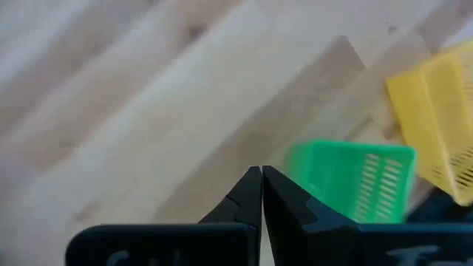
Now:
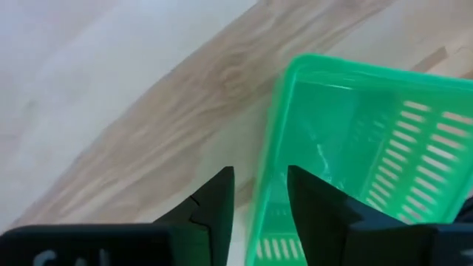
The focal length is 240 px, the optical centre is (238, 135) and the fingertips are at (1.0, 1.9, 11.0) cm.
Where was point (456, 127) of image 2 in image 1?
[393, 168]
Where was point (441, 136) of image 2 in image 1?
[387, 173]
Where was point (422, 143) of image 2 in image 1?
[378, 178]
